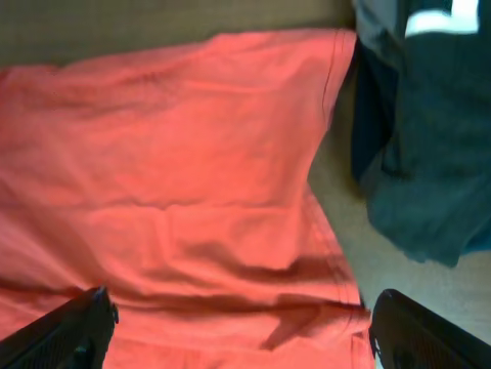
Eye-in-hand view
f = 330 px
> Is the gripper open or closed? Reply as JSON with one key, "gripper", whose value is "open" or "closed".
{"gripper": "open"}
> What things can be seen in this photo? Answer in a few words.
Red cloth, dark fabric, gripper fingers, table surface
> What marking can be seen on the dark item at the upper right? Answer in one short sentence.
It has a white marking near the top edge of the photo.
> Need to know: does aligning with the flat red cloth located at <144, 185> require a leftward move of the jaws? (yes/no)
yes
